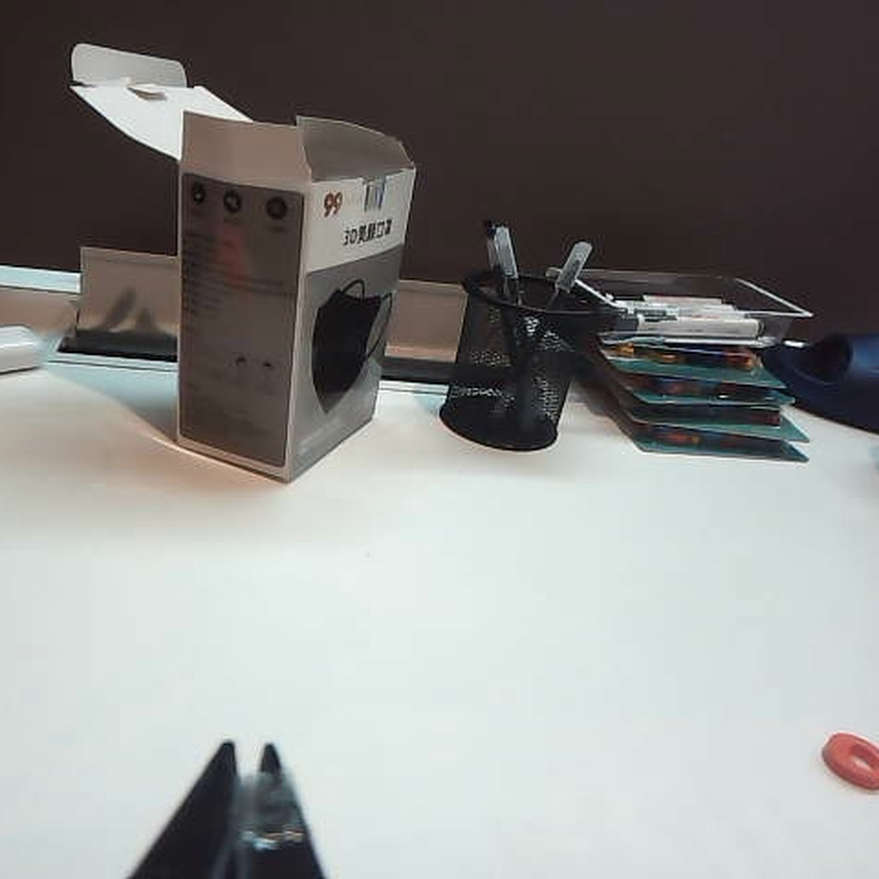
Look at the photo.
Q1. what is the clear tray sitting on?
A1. it's on top of a stack of flat greenish packs.

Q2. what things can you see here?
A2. there's an open cardboard box, a black mesh cup with pens, a clear tray of markers on a stack of greenish packs, a red ring, something dark blue at the right edge and a white object at the left edge.

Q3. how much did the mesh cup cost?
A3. i can't tell its price from a photo.

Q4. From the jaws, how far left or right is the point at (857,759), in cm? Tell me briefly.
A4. Looks like 22.4 centimetres right.

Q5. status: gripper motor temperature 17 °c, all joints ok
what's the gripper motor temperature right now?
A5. the gripper motor is at 17 °c.

